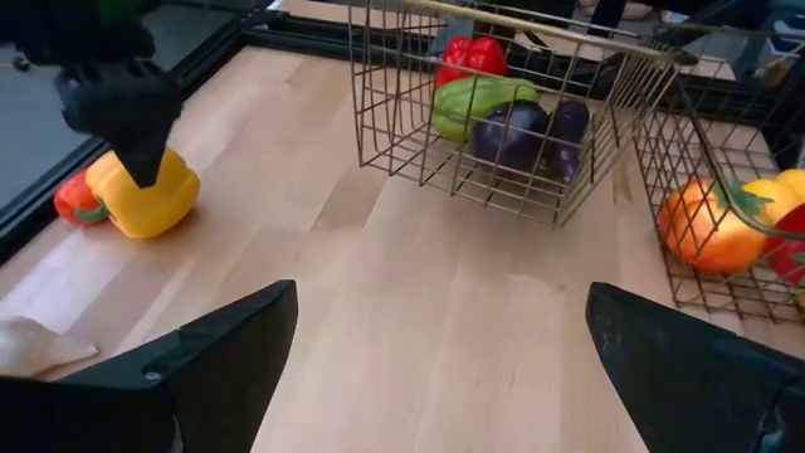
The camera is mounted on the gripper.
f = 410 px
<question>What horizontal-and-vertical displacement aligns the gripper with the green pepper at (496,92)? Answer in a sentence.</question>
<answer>Go 0.06 meters right and 0.05 meters up.</answer>
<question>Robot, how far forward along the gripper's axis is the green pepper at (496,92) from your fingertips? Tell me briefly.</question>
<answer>Approx. 0.23 meters.</answer>
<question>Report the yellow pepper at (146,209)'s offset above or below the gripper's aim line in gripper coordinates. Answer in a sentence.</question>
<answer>The up/down offset of the yellow pepper at (146,209) from the tool axis, in the gripper's frame, is 0.04 meters down.</answer>
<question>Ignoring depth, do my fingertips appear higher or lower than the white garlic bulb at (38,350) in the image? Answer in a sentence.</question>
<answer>The fingertips are higher in the image.</answer>
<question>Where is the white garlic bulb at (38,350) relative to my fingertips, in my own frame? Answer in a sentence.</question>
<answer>The fingertips need to go 0.26 meters left, 0.11 meters down and 0.13 meters forward.</answer>
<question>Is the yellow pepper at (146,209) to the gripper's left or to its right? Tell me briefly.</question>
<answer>Left, as far as I can tell.</answer>
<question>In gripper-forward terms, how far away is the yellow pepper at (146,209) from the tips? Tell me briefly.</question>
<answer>Looks like 0.23 meters.</answer>
